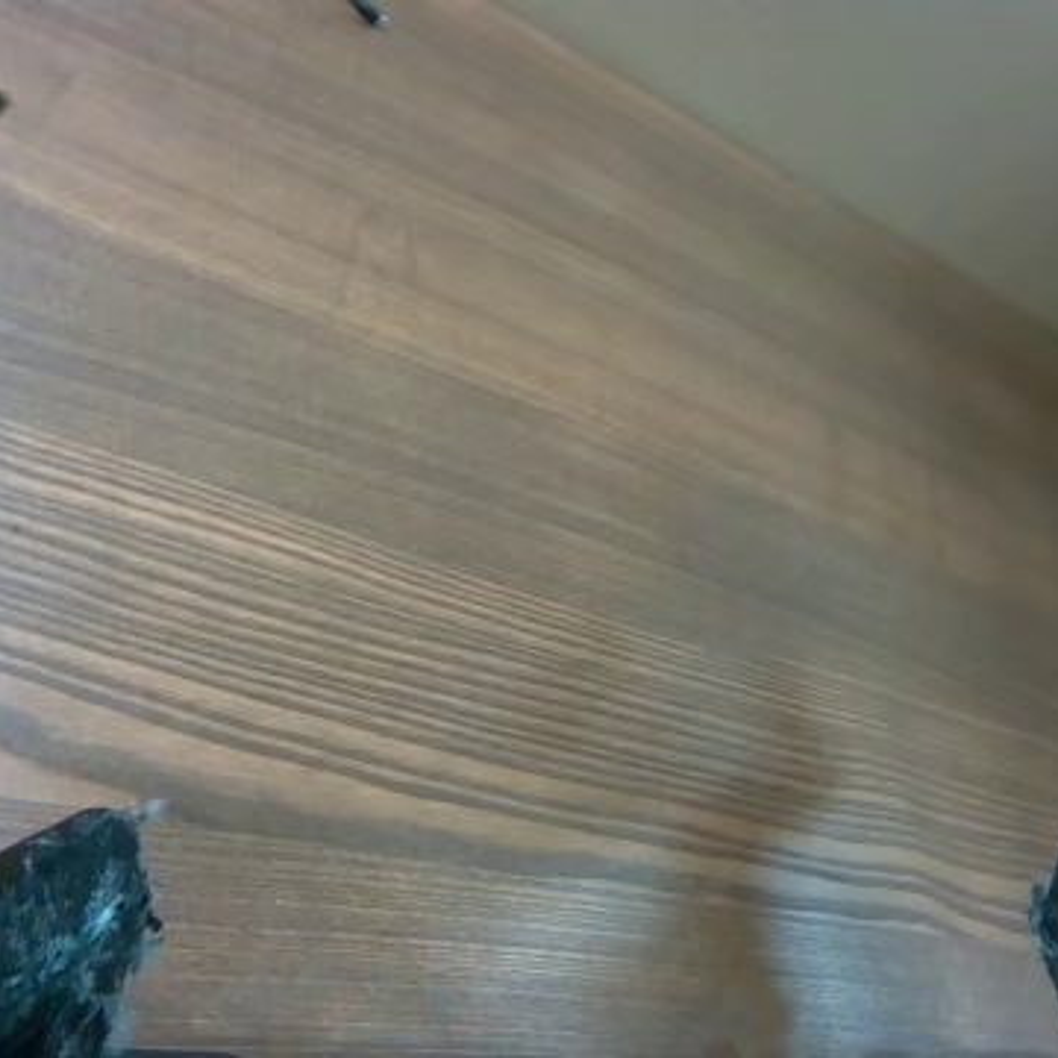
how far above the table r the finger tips 32.2 centimetres
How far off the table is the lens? 40.7 centimetres
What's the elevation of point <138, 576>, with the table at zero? 0.0 centimetres
